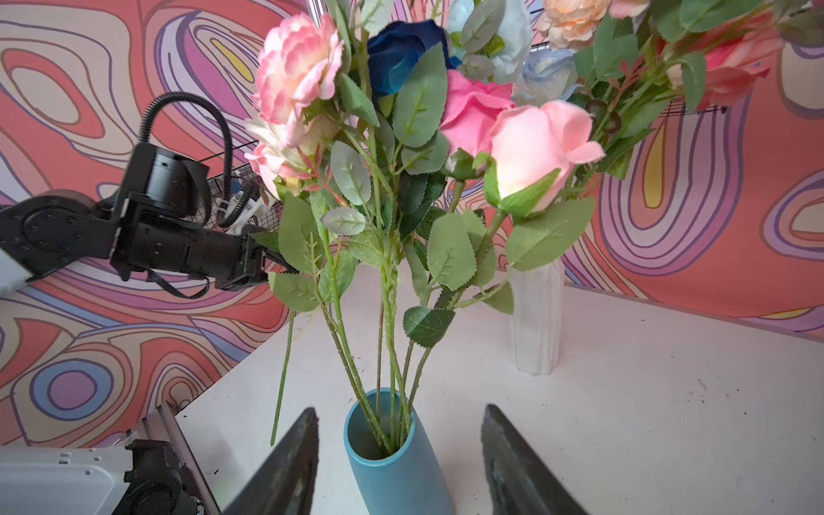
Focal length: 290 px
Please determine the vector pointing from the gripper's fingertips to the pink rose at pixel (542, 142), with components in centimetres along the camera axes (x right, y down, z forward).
[7.1, -10.4, 4.9]
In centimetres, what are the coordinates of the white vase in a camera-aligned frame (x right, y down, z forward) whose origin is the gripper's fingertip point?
[21.6, 7.4, 38.5]
